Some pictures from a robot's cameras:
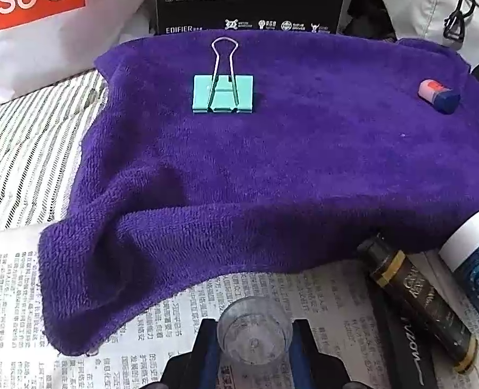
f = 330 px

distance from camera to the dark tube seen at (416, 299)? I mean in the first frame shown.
Somewhere near 12.4cm.
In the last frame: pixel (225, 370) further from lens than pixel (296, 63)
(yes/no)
no
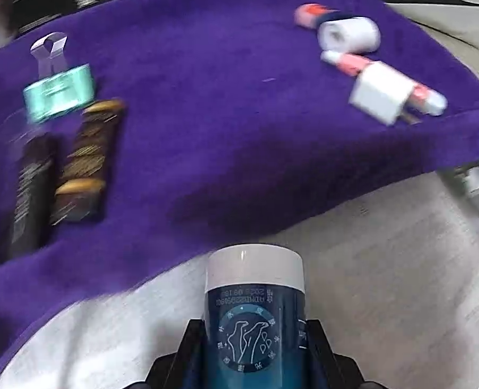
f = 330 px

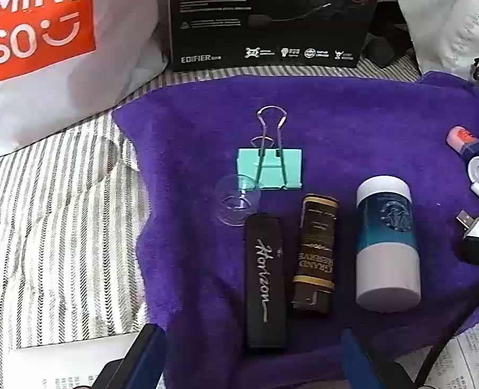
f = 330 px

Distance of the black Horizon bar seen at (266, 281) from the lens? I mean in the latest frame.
It's about 16.1cm away.
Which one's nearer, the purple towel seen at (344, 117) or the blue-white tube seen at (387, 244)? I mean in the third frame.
Pretty sure it's the blue-white tube.
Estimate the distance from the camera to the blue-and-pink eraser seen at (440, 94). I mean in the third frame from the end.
25.5cm or so.
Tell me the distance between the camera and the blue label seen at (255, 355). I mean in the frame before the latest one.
Looks like 8.4cm.
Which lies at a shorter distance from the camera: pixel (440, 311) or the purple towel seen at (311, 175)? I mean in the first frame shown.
Pixel (440, 311) is closer.
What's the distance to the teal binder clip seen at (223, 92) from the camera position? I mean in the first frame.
22.7cm.
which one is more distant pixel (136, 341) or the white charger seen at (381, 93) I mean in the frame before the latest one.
The white charger seen at (381, 93) lies farther out.
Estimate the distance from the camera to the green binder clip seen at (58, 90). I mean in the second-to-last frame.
It's about 17.6cm away.
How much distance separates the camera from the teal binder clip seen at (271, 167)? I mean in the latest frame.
Looks like 20.9cm.
